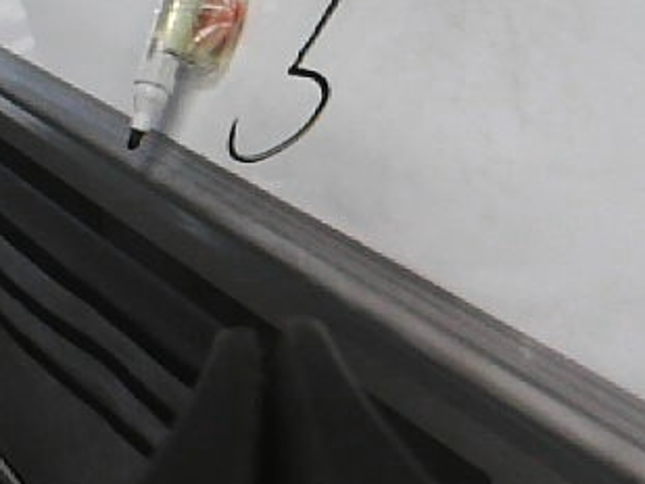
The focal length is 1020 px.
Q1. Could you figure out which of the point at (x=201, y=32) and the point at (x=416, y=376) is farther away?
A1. the point at (x=201, y=32)

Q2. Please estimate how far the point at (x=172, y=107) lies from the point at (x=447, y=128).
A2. 13.0 centimeters

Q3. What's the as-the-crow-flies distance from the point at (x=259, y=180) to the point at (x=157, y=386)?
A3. 22.2 centimeters

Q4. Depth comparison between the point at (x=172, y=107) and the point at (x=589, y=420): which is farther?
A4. the point at (x=172, y=107)

